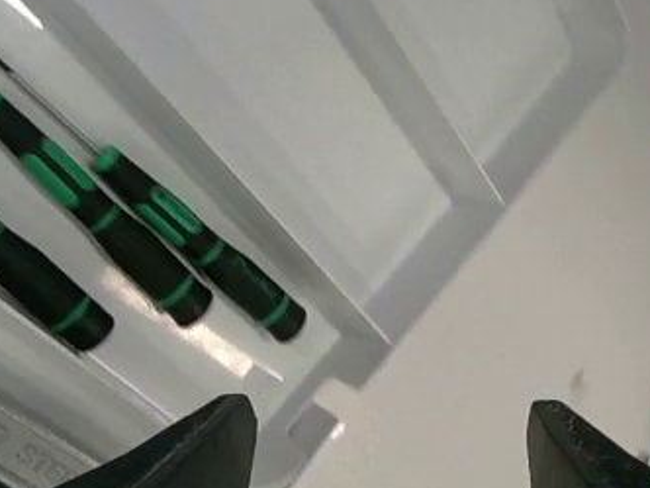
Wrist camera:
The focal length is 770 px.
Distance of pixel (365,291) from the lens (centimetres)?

33.8

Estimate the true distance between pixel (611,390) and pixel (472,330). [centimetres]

13.0

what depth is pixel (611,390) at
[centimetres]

44.7

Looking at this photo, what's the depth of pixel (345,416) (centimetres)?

34.8

